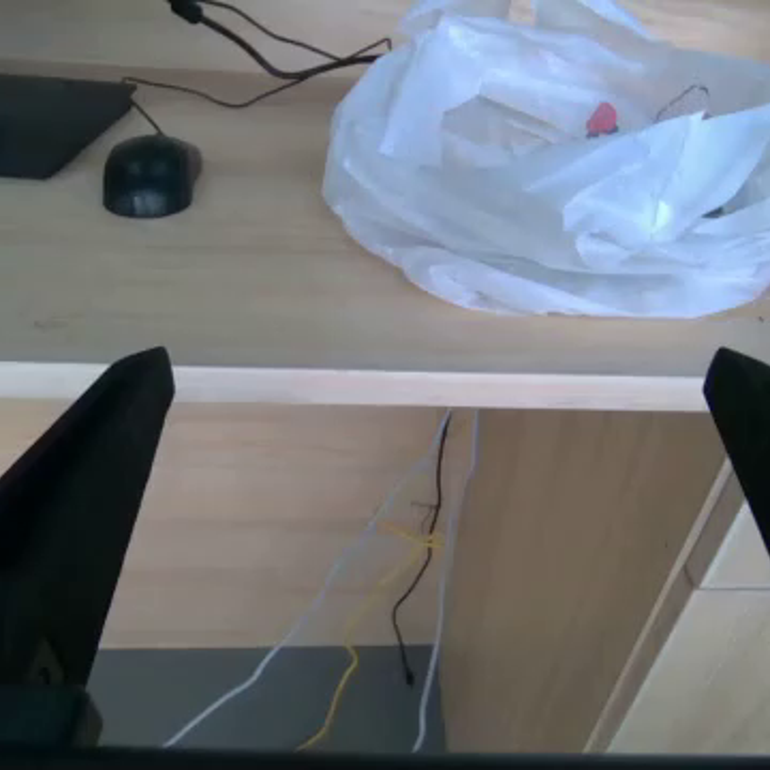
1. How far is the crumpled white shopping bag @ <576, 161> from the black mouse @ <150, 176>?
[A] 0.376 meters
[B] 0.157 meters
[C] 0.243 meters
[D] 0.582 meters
[C] 0.243 meters
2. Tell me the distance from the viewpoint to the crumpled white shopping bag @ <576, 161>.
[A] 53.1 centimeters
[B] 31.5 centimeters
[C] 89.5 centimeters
[B] 31.5 centimeters
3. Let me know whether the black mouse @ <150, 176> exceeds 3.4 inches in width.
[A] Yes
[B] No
[B] No
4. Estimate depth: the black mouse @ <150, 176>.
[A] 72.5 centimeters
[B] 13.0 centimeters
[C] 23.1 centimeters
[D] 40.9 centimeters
[D] 40.9 centimeters
